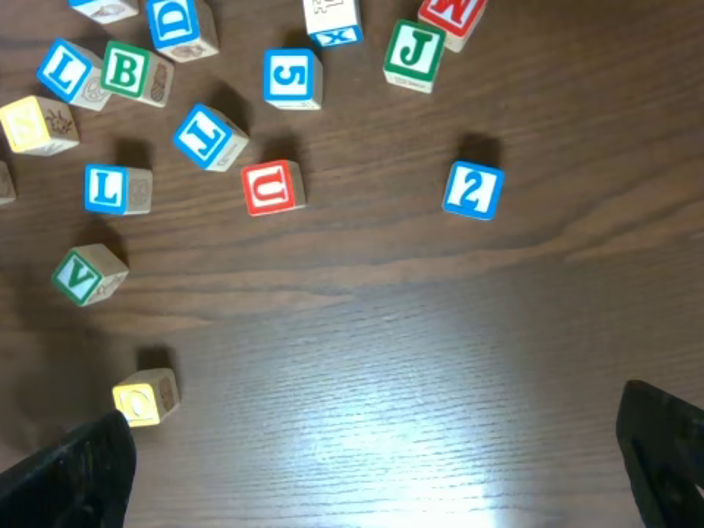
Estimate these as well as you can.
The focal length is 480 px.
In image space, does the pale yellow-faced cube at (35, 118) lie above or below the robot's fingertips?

Above.

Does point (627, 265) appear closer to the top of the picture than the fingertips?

Yep.

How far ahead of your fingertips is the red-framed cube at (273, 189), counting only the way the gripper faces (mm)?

212

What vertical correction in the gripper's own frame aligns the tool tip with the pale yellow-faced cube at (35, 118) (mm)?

up 28

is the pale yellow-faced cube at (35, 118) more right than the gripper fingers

Nope.

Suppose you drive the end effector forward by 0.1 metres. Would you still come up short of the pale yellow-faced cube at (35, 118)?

Yep.

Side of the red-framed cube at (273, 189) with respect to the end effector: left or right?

left

